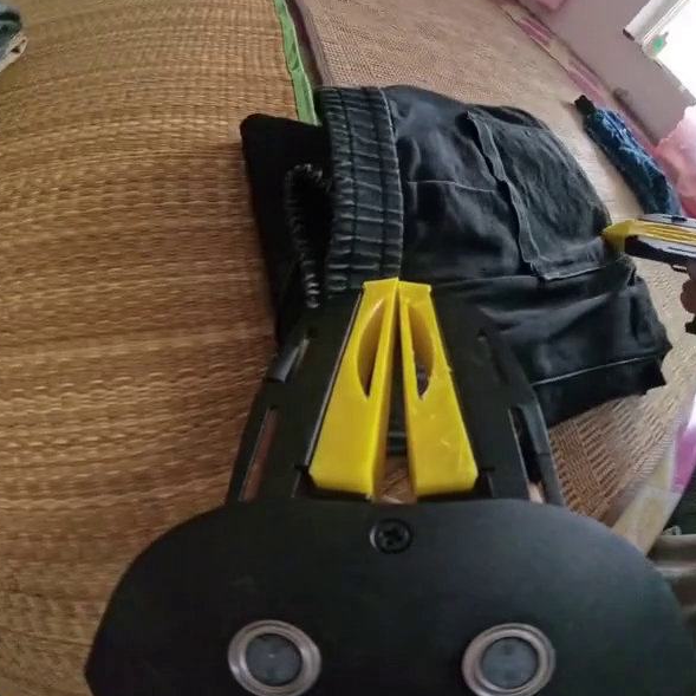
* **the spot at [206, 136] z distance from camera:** 30.5 centimeters
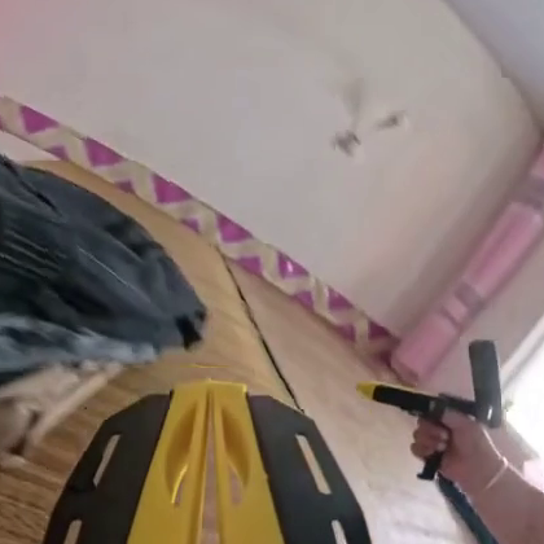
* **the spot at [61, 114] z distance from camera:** 244.0 centimeters
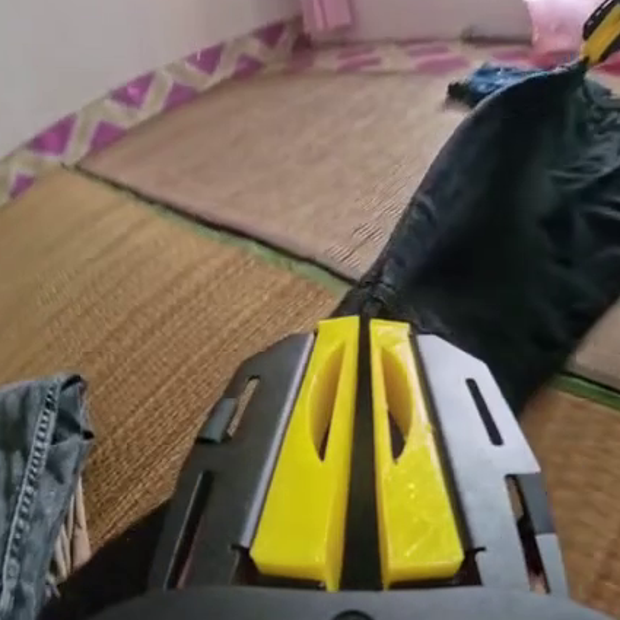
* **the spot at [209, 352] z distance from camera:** 71.3 centimeters
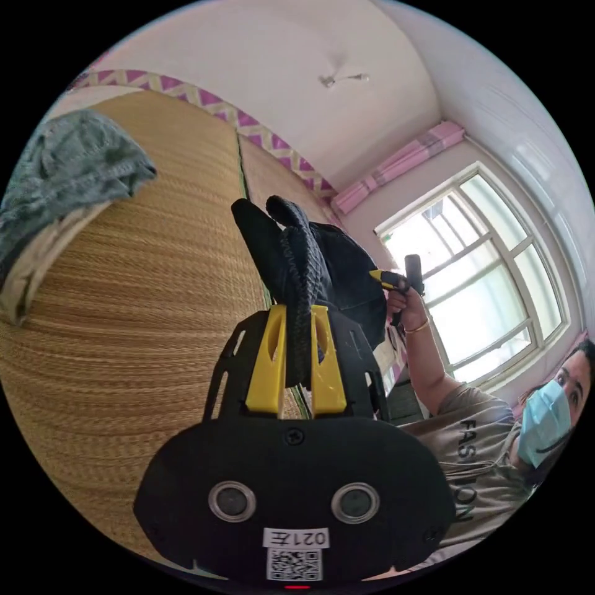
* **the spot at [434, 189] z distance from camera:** 205.2 centimeters
